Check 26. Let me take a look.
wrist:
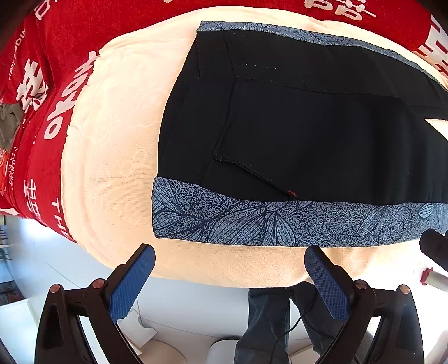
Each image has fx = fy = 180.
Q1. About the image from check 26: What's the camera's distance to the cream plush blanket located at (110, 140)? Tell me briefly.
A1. Roughly 22 centimeters.

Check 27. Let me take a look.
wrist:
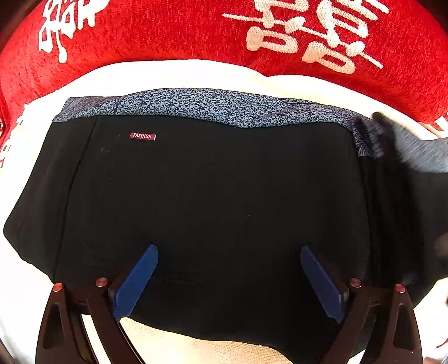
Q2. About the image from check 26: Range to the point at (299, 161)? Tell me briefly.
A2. 18 centimeters.

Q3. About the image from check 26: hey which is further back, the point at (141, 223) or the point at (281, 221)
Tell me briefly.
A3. Farther: the point at (141, 223)

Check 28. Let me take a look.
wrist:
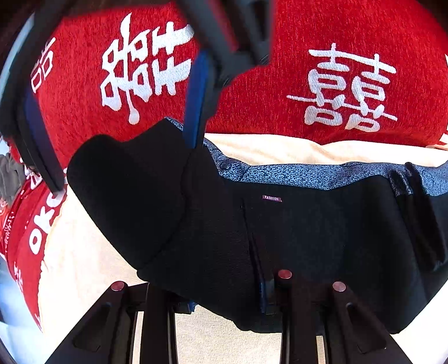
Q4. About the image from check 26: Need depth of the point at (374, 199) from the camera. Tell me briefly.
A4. The point at (374, 199) sits about 15 centimeters away.

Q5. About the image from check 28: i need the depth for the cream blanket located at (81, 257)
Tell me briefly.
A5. Around 22 centimeters.

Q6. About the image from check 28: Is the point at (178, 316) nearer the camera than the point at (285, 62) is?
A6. Yes

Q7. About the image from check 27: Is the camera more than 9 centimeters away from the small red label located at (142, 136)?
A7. Yes

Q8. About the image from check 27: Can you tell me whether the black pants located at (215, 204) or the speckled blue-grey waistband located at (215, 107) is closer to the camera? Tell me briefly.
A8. The black pants is closest.

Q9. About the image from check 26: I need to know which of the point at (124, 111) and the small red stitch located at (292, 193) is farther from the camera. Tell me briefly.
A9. It's the point at (124, 111).

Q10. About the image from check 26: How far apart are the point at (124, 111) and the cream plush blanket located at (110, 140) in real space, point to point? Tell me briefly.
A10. Roughly 5 centimeters.

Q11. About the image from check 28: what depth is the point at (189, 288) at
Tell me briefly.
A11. The point at (189, 288) sits about 7 centimeters away.

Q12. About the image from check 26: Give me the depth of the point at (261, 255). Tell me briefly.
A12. The depth is 18 centimeters.

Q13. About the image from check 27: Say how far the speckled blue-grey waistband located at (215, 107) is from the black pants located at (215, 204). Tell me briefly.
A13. 9 centimeters or so.

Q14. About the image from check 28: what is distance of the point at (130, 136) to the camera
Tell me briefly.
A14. Looks like 35 centimeters.

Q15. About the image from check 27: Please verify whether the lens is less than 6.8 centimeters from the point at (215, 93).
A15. No

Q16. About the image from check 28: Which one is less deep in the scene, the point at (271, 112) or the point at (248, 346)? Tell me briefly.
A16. The point at (248, 346) is nearer the lens.

